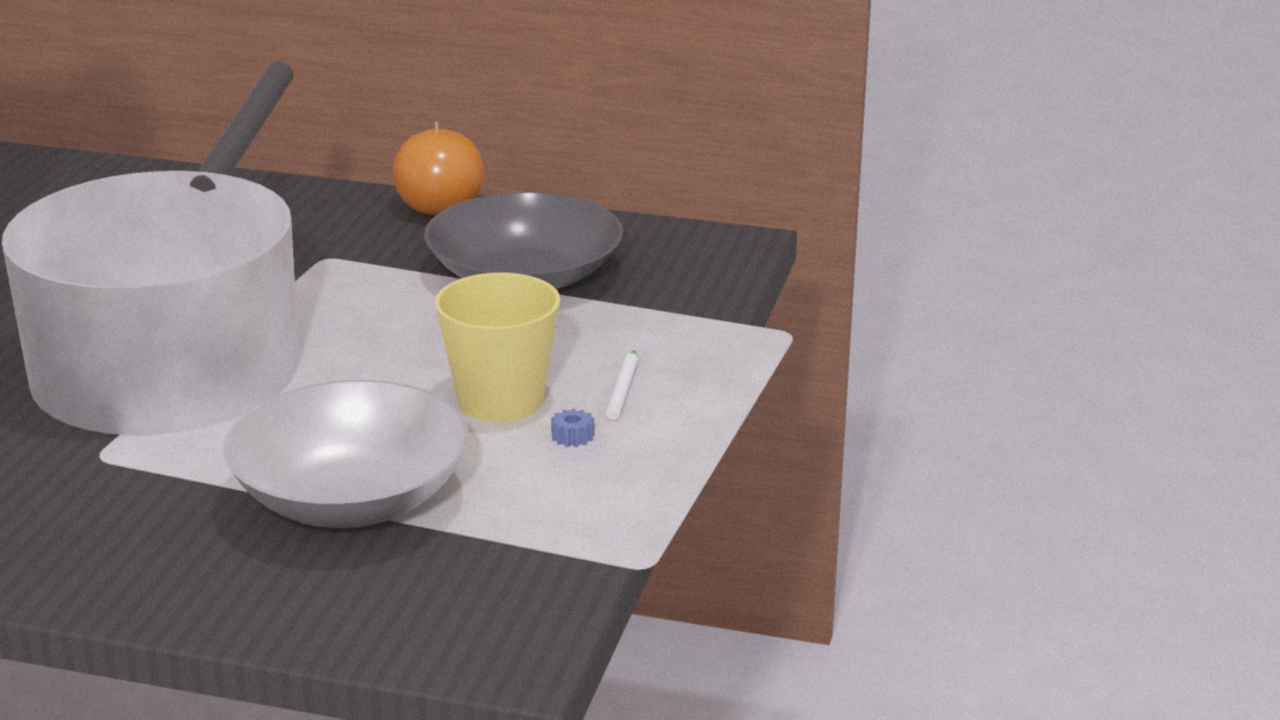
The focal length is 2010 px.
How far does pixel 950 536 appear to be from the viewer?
7.944ft

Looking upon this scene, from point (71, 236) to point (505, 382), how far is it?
362 mm

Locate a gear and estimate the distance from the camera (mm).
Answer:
(572,428), 1382 mm

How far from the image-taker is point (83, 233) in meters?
1.506

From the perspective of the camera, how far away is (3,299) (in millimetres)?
1584

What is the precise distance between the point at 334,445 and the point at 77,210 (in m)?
0.300

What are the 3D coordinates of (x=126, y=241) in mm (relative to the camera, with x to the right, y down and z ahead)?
(-390, -90, 1529)

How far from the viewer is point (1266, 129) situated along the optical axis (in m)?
3.587

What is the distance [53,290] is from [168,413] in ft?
0.376

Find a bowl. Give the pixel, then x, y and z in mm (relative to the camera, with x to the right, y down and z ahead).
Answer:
(346, 451), at (-199, 62, 1366)

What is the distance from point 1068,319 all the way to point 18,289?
6.125 ft

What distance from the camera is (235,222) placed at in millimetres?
1521

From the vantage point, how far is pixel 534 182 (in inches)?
80.97

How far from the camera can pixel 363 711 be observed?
1.162 m

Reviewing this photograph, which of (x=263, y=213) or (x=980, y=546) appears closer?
(x=263, y=213)

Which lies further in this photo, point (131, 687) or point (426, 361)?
point (131, 687)

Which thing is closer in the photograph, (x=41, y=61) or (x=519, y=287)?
(x=519, y=287)

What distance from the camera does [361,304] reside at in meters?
1.577

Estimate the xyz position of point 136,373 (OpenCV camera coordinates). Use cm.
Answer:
(-34.3, 0.9, 137.4)
